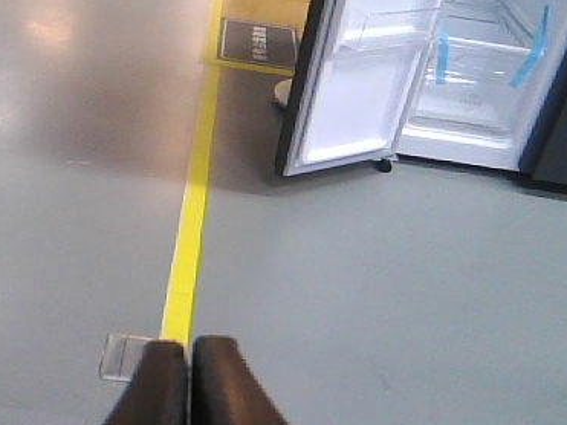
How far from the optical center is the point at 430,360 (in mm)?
1512

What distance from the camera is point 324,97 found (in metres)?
1.827

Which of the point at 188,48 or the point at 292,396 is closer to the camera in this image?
the point at 292,396

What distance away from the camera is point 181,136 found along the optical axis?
2104mm

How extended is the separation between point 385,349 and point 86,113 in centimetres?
111.5

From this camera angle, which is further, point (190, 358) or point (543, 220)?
point (543, 220)

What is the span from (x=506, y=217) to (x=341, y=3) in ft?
2.418

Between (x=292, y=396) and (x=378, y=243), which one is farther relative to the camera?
(x=378, y=243)

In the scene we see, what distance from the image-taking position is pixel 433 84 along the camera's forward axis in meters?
2.149

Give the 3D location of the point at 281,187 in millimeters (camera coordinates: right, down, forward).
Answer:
(-4, -65, 1961)

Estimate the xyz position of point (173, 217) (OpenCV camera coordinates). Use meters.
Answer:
(-0.257, 0.013, 1.752)

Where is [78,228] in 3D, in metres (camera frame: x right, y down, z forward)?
(-0.456, 0.036, 1.648)

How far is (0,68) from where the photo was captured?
7.475 feet

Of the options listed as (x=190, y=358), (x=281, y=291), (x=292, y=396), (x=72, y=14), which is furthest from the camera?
(x=72, y=14)

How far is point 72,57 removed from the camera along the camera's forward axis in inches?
95.96

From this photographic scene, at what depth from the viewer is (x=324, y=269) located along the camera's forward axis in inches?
66.67

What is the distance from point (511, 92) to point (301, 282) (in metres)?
0.911

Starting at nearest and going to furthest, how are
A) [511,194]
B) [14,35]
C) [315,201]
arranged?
[315,201] → [511,194] → [14,35]

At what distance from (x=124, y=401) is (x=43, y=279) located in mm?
1456

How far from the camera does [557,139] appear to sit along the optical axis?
2.111 m

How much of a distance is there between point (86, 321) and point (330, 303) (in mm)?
511

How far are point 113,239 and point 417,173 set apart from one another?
36.37 inches

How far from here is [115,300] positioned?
4.831 ft
